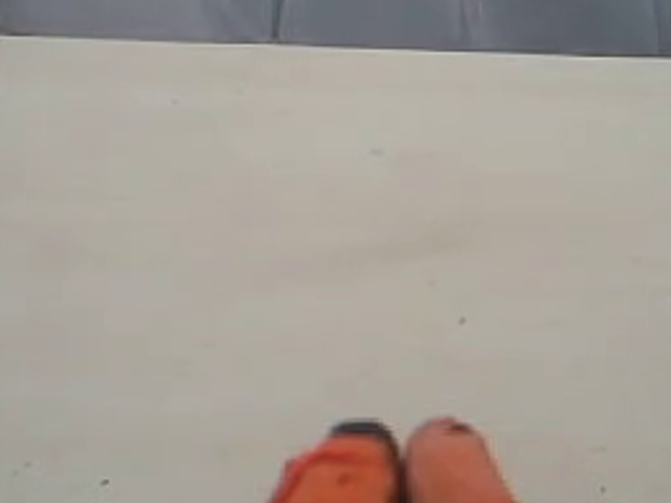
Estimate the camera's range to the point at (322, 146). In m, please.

0.600

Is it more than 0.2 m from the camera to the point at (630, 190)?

Yes.

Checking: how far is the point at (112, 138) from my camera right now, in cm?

61.0

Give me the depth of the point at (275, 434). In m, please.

0.429

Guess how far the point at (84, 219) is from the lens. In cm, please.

54.8

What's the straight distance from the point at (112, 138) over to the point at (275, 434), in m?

0.231

